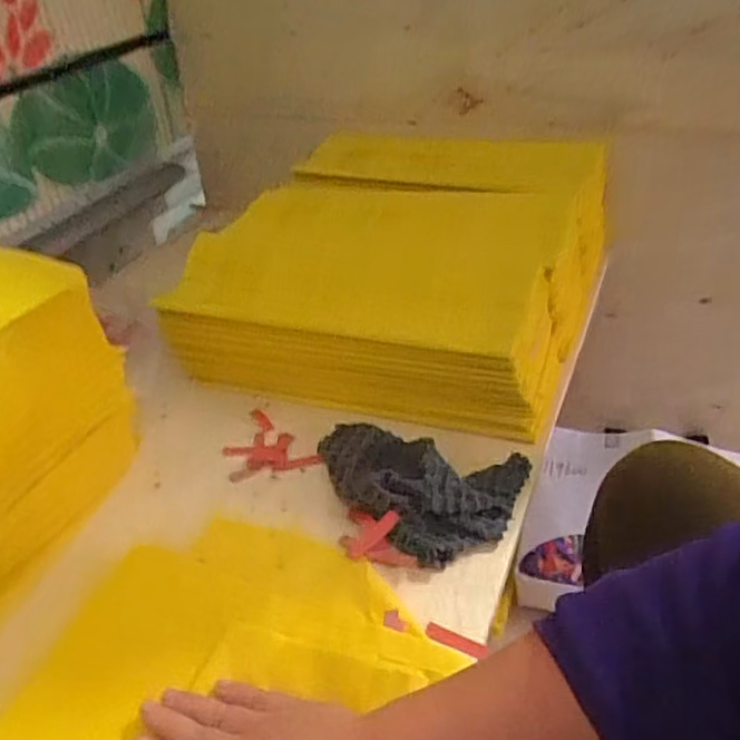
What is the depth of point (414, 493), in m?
0.569
